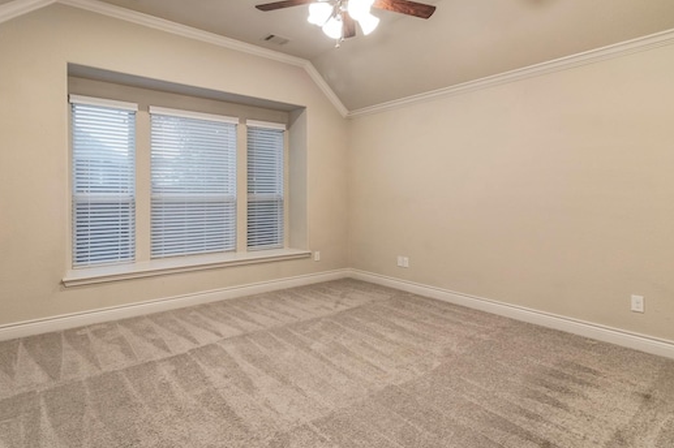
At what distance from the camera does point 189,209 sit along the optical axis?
4.66 metres

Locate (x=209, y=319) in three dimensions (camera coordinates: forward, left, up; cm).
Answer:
(376, 127, -95)

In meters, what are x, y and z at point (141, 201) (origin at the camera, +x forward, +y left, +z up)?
(4.27, 2.21, 0.26)

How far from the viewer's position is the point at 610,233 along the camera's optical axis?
302 cm

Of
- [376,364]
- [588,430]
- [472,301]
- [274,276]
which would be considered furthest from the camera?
[274,276]

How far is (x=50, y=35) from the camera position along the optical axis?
3.32 metres

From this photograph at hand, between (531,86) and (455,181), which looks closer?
(531,86)

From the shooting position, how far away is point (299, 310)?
4014mm

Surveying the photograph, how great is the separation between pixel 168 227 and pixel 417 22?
360 cm

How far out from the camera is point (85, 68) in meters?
3.57

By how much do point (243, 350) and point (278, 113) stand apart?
3.43 m

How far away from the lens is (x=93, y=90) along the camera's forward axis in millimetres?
3902

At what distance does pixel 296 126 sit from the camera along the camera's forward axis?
5230 millimetres

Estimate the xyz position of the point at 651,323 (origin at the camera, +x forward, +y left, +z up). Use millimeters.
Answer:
(2829, -2480, -785)

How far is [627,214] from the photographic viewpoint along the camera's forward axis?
2.92 meters

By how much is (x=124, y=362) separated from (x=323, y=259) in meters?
2.94

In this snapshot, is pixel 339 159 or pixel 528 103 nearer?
pixel 528 103

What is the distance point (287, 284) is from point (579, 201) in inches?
137

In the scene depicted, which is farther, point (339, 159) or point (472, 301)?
point (339, 159)

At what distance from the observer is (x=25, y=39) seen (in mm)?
3222

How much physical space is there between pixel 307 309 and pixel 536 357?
224 centimetres

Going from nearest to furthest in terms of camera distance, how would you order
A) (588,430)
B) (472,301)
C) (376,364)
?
(588,430), (376,364), (472,301)

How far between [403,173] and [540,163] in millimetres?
1723
